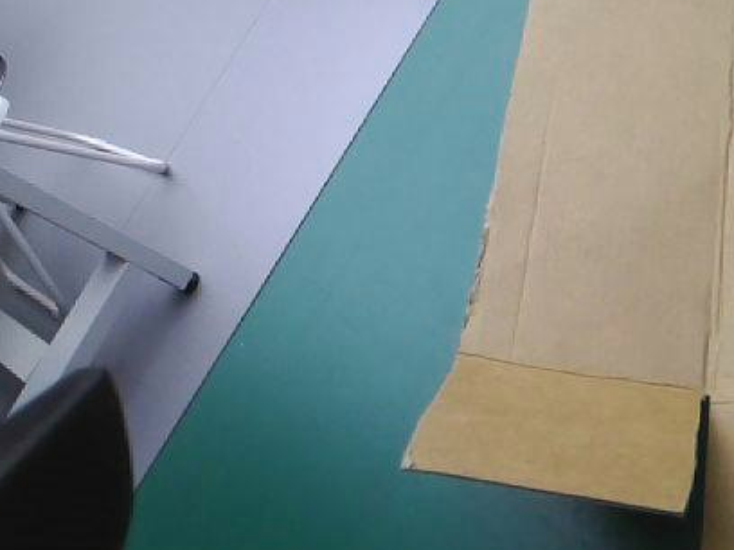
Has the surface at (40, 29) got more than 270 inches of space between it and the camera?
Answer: no
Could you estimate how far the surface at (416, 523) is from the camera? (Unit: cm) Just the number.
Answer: 38.9
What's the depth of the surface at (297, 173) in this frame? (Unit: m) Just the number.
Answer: 1.946
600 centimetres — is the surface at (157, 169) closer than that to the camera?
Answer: yes
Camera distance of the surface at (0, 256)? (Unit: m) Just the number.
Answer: 2.382
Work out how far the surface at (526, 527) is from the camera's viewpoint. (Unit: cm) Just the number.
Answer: 35.7
